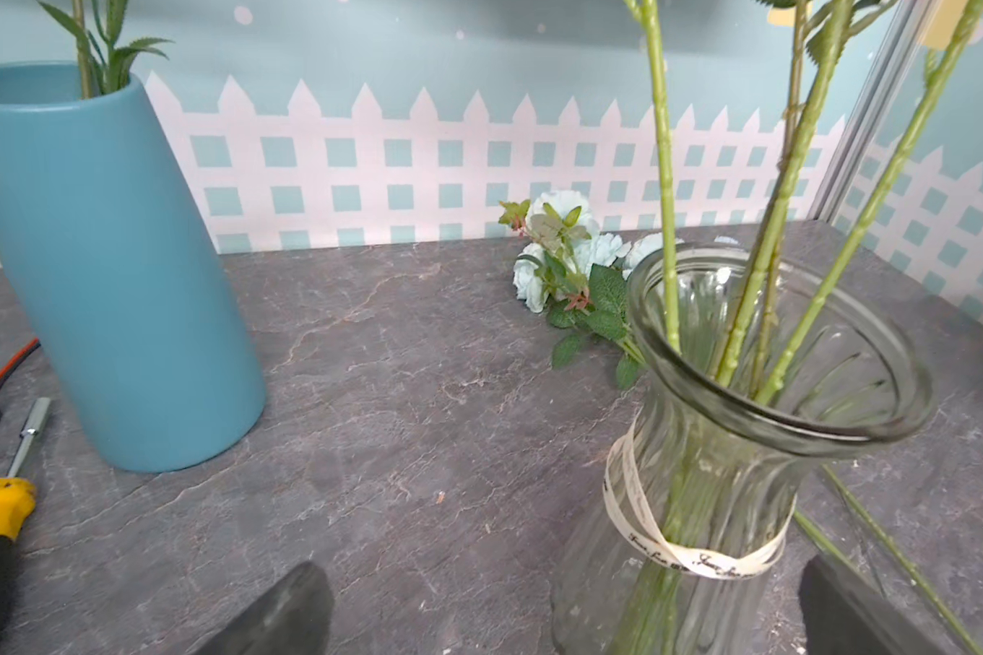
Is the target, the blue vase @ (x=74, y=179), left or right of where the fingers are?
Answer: Left.
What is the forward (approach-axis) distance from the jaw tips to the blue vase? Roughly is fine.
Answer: Around 16 cm.
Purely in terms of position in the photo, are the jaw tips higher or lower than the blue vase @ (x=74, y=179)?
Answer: Lower.
